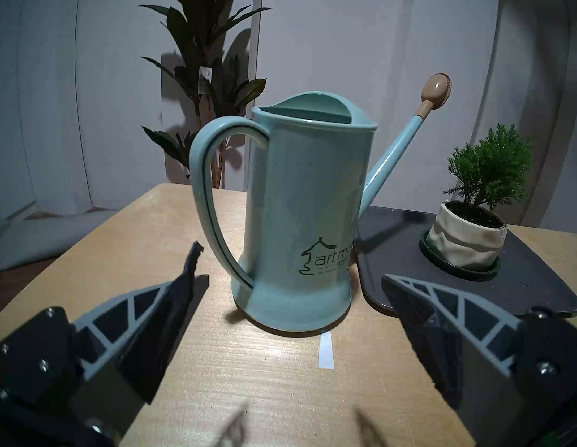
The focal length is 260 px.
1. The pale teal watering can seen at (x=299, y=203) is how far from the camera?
The camera is 21.4 cm from the pale teal watering can seen at (x=299, y=203).
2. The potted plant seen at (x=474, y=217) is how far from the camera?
The camera is 37.1 cm from the potted plant seen at (x=474, y=217).
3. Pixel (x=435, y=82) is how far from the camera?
The camera is 34.9 cm from pixel (x=435, y=82).
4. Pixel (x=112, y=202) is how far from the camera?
The camera is 188.5 cm from pixel (x=112, y=202).
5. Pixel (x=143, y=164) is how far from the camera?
The camera is 173.0 cm from pixel (x=143, y=164).
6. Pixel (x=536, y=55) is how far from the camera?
The camera is 120.4 cm from pixel (x=536, y=55).
